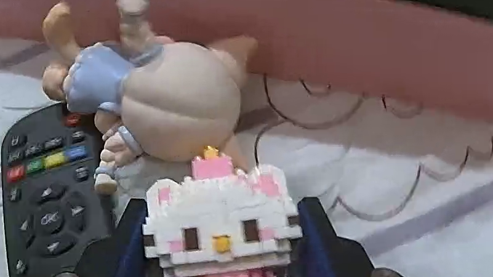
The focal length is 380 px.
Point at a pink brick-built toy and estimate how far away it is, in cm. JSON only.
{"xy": [220, 230], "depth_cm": 9.6}
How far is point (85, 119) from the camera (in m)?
0.143
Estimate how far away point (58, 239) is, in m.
0.111
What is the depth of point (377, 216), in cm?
11.0
